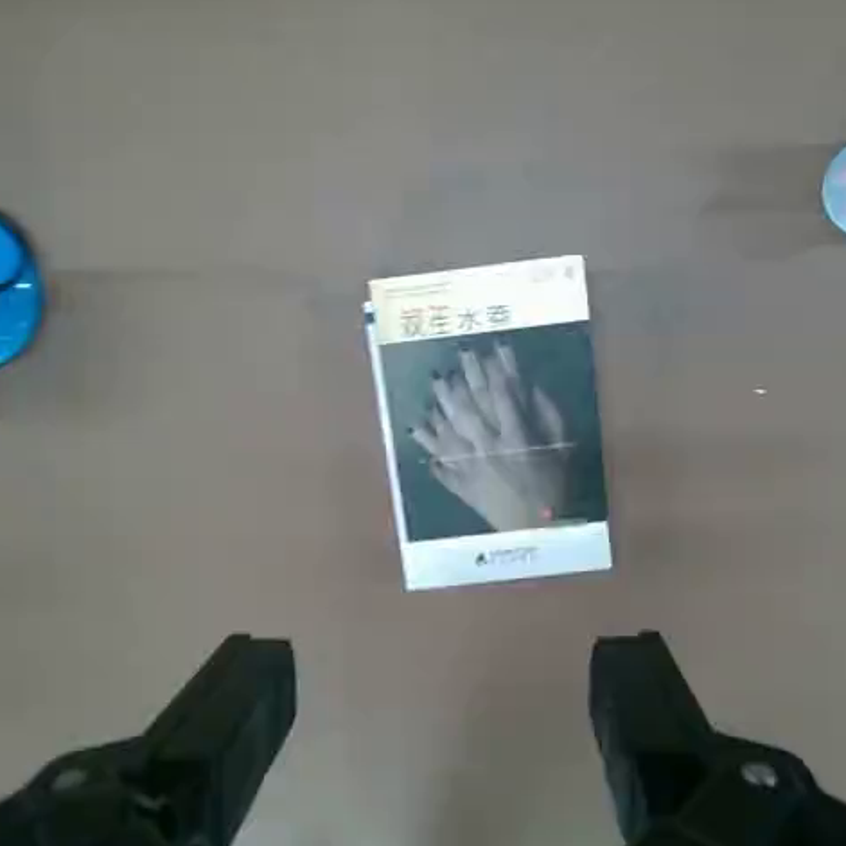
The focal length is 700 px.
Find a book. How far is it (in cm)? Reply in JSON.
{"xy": [480, 349], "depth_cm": 54.7}
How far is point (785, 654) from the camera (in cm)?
62.4
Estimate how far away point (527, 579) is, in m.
0.621
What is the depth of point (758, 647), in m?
0.624
